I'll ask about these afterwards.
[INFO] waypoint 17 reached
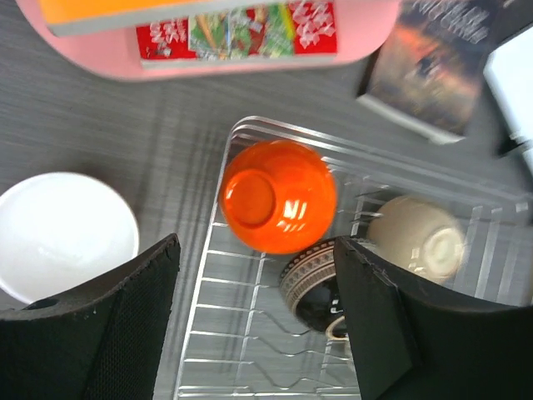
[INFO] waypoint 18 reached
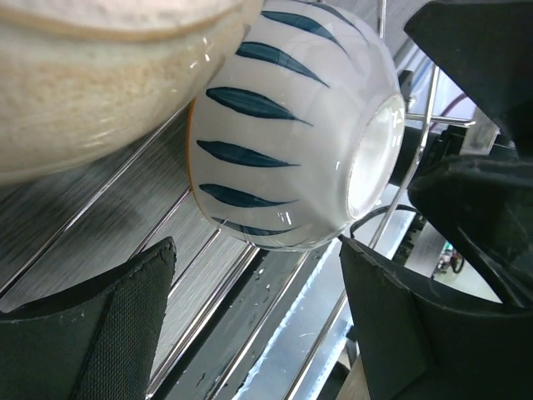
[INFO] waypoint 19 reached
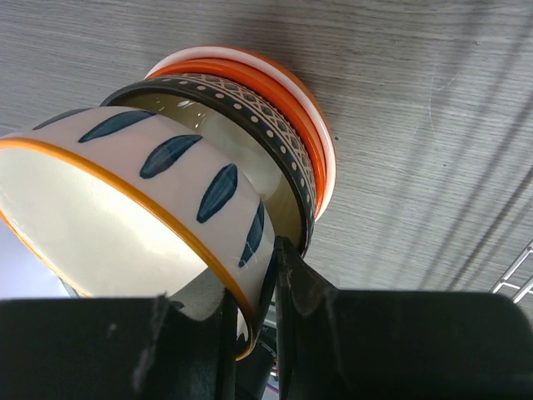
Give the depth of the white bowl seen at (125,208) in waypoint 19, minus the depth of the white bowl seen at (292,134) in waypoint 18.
4.6 cm

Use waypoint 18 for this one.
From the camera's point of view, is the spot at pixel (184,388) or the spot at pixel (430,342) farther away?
the spot at pixel (184,388)

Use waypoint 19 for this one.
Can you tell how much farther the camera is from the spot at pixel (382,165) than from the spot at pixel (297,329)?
14.5 cm

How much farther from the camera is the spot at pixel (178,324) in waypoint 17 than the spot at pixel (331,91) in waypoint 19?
17.5 cm

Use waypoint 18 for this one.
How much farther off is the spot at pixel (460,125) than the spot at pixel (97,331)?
22.9 cm

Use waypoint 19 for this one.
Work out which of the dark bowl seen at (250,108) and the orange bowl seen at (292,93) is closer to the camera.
the dark bowl

